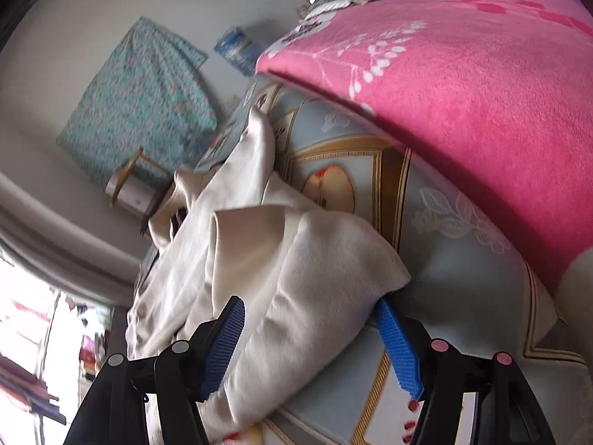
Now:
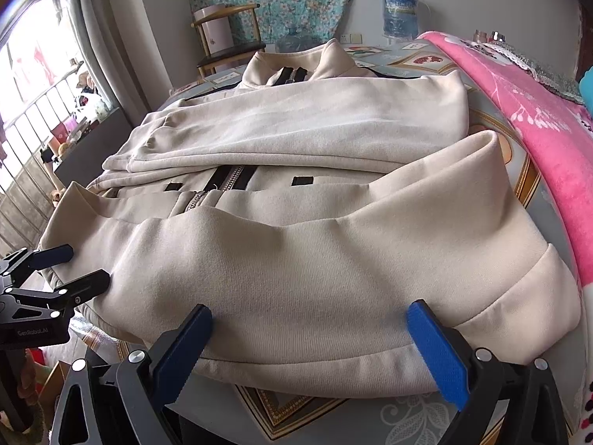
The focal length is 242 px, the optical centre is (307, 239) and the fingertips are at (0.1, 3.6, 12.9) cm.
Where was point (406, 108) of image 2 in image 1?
[235, 190]
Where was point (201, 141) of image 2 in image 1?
[160, 319]
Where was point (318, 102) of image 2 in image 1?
[193, 238]
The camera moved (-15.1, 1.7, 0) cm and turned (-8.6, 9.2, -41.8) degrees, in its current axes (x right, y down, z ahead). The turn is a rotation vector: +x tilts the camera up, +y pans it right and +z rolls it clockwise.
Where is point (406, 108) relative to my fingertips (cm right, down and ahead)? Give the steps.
Match in image 1: (235, 190)
Lens distortion: too large to triangulate
Depth by eye ≈ 21.0 cm
Right of the camera ≈ 10.3 cm
Down from the camera ≈ -13.6 cm
From the fingertips = (right, down, depth) - fingertips = (10.3, -13.6, 21.0) - (0.1, 3.6, 12.9) = (10.2, -17.2, 8.1) cm
Between the fingers? no
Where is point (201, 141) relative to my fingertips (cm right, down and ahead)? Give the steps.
Match in image 1: (160, 319)
Lens distortion: too large to triangulate
Depth by eye ≈ 24.2 cm
Right of the camera ≈ -12.3 cm
Down from the camera ≈ -11.2 cm
From the fingertips = (right, down, depth) - fingertips = (-12.3, -11.2, 24.2) - (0.1, 3.6, 12.9) = (-12.4, -14.8, 11.3) cm
Between the fingers? no
